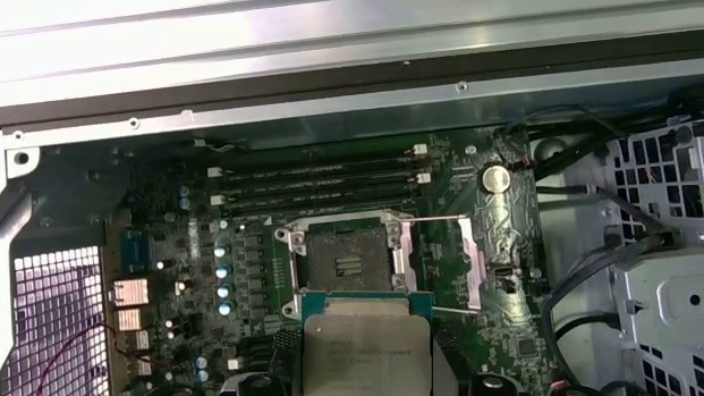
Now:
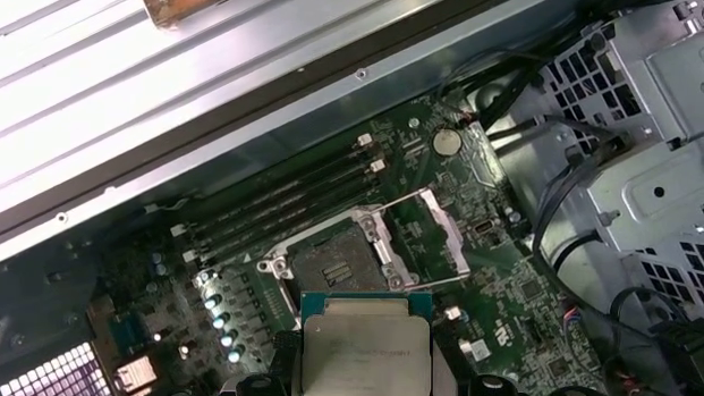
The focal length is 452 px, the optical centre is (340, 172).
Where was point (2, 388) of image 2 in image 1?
[17, 261]
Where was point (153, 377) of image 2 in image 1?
[144, 301]
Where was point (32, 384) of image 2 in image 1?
[41, 266]
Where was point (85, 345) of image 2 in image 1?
[94, 248]
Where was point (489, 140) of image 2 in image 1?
[536, 191]
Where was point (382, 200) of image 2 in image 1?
[415, 212]
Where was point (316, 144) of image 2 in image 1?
[371, 138]
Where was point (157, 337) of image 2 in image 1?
[159, 265]
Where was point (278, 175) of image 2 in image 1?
[324, 154]
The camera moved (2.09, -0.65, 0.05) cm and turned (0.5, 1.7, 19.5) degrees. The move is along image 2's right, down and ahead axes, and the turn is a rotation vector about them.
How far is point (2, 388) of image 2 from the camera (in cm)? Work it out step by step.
In image 1: (17, 261)
Lens distortion: small
Corrected for the turn = (17, 261) rotated by (-0.5, -1.7, -19.5) degrees = (46, 374)
Shift in x = 46 - 2 = 44 px
Pixels from centre = 46 - 340 = -294 px
Depth = (focal length * move right - pixels from centre * move ahead) / shift = (452 * 2.09 - (-294) * 0.05) / 44 = (944.68 - (-14.7)) / 44 = 959.38 / 44 = 21.8 cm
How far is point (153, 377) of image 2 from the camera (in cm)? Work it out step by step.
In image 1: (144, 301)
Lens distortion: small
Corrected for the turn = (144, 301) rotated by (-0.5, -1.7, -19.5) degrees = (184, 368)
Shift in x = 184 - 153 = 31 px
Pixels from centre = 184 - 340 = -156 px
Depth = (focal length * move right - pixels from centre * move ahead) / shift = (452 * 2.09 - (-156) * 0.05) / 31 = (944.68 - (-7.8)) / 31 = 952.48 / 31 = 30.7 cm
